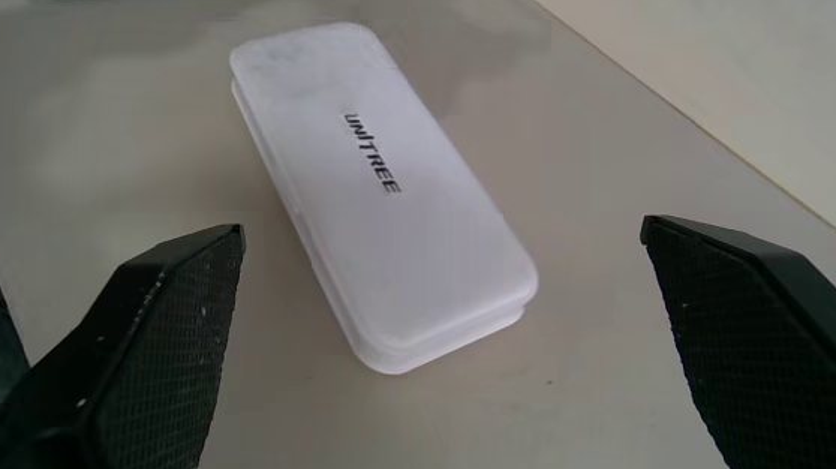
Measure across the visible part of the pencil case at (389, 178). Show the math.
Real span ≈ 8.5 cm
Endpoints: (293, 223), (455, 148)
Apparent span = √((455 − 293)² + (223 − 148)²) = 179 px
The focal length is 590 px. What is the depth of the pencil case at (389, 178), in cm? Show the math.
Depth = focal length × real span / apparent span = 590 × 8.5 / 179 = 28.0 cm
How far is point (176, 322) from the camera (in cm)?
7.3
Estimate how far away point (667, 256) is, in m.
0.095
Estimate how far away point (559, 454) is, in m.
0.220
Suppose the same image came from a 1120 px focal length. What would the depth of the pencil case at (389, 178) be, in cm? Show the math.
Depth = focal length × real span / apparent span = 1120 × 8.5 / 179 = 53.2 cm
